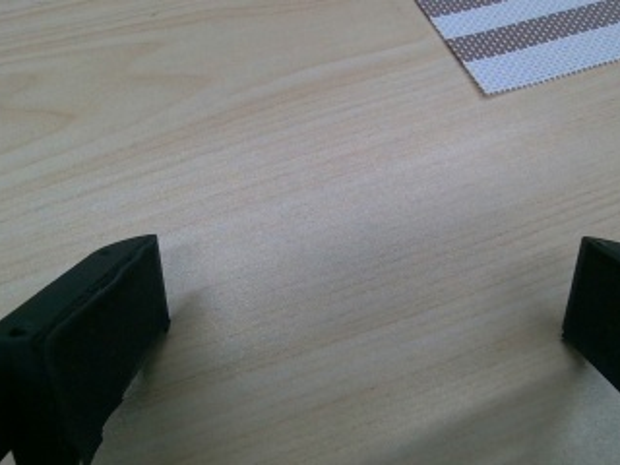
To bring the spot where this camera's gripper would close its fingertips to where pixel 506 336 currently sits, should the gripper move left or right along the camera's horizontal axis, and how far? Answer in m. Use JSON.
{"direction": "right", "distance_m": 0.031}

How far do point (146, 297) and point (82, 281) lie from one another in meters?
0.01

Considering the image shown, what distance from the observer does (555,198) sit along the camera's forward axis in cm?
10.9

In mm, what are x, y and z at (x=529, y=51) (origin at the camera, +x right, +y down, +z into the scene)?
(71, -59, 132)

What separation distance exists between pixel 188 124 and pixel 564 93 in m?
0.11

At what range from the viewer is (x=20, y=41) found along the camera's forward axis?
14.4 cm

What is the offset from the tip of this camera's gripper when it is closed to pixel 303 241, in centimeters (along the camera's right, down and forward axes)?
(-1.6, -0.5, -0.6)

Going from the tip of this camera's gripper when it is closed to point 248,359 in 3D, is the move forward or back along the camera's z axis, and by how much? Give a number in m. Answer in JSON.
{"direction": "back", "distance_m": 0.018}

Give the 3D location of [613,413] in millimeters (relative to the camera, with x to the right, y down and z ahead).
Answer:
(65, 39, 86)

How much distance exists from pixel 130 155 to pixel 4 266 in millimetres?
42

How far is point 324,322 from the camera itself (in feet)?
0.32

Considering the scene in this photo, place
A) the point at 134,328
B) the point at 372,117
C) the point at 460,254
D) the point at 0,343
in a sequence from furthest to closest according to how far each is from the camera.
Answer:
the point at 372,117
the point at 460,254
the point at 134,328
the point at 0,343

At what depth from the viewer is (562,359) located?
0.09 meters

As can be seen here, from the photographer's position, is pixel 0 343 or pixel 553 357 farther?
pixel 553 357

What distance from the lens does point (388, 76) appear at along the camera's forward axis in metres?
0.13

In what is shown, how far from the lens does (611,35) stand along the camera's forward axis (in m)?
0.13

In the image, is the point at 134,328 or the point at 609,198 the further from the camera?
the point at 609,198

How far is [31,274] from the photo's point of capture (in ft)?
0.35

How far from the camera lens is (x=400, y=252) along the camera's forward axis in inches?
4.10

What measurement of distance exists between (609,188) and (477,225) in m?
0.04

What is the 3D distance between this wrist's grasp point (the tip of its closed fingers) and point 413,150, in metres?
0.04

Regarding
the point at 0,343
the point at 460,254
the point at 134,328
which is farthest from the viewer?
the point at 460,254

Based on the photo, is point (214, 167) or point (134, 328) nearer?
point (134, 328)

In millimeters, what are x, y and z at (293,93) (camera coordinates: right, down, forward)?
(-5, -42, 129)

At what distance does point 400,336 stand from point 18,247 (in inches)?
3.87

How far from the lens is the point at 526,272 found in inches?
3.95

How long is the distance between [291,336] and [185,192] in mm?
49
